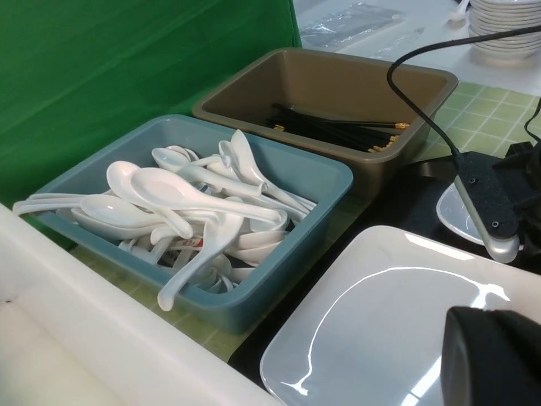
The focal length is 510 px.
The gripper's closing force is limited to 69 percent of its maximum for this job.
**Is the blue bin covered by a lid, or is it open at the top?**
The blue bin is open at the top.

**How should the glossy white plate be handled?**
The plate should be gripped securely by its rim and set down gently, as its smooth surface may slip and it could chip if dropped.

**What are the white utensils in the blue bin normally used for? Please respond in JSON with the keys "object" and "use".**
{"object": "spoon", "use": "eating or serving soup and other foods"}

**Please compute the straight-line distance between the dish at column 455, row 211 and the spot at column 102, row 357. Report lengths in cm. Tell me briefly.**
They're about 39.4 cm apart.

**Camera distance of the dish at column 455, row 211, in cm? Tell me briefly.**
About 57.1 cm.

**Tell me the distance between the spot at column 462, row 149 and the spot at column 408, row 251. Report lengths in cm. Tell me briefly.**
approx 22.3 cm

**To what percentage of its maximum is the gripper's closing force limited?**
The gripper's closing force is limited to 69 percent of its maximum.

